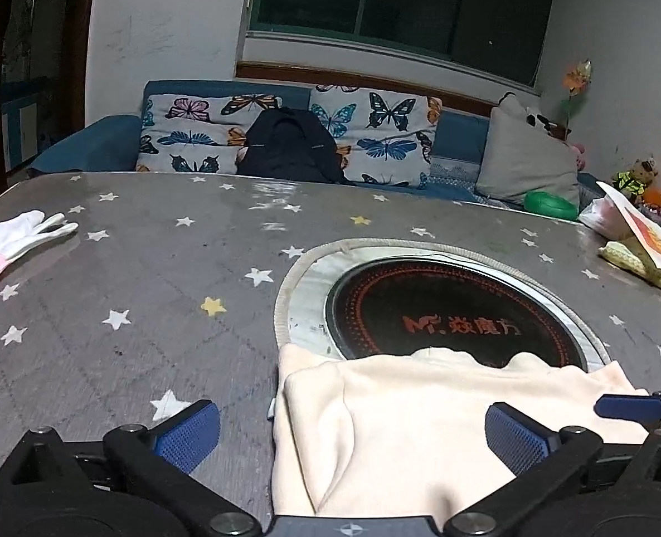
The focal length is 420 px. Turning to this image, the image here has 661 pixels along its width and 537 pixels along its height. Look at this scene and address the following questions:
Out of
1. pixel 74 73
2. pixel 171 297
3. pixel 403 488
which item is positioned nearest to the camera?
pixel 403 488

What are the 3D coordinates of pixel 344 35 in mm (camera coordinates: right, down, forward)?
(72, -1520, 2387)

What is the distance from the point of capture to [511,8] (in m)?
2.367

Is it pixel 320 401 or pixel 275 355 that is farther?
pixel 275 355

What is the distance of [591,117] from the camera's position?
82.15 inches

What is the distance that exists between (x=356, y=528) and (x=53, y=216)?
0.462 m

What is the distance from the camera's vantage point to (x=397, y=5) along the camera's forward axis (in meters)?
2.332

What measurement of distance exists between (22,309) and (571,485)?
36.3 centimetres

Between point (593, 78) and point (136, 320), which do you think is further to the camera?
point (593, 78)

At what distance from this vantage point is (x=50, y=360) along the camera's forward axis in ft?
0.754

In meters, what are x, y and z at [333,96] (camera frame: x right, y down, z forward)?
(0.004, -0.779, 1.757)

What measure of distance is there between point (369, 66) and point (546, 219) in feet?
6.596

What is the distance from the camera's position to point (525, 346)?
1.080 feet

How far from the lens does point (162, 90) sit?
65.50 inches

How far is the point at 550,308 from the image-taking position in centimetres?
39.5

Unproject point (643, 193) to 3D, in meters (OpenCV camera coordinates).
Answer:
(1.605, -0.434, 1.673)

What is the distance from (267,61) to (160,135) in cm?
97.8

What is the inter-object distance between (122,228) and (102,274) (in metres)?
0.100

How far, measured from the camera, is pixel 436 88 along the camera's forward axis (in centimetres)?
236.5

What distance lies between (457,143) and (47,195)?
1886 mm

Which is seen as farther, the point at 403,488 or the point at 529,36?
the point at 529,36

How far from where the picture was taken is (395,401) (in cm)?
23.4

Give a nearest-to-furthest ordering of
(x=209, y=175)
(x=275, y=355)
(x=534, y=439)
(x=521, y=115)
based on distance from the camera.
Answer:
(x=534, y=439), (x=275, y=355), (x=209, y=175), (x=521, y=115)
